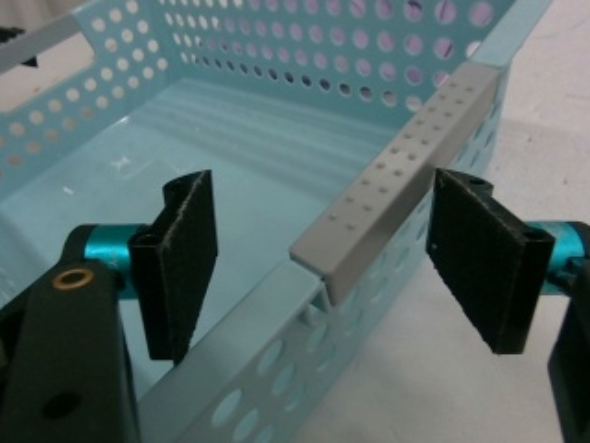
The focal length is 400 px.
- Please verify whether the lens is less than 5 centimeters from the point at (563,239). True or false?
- False
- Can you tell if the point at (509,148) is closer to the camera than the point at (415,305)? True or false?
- False
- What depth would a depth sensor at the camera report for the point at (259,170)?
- Maybe 24 centimeters.
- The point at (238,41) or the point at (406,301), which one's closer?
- The point at (406,301) is in front.
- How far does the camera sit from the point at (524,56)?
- Depth: 26 centimeters.
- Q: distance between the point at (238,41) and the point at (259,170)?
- Estimated: 11 centimeters.
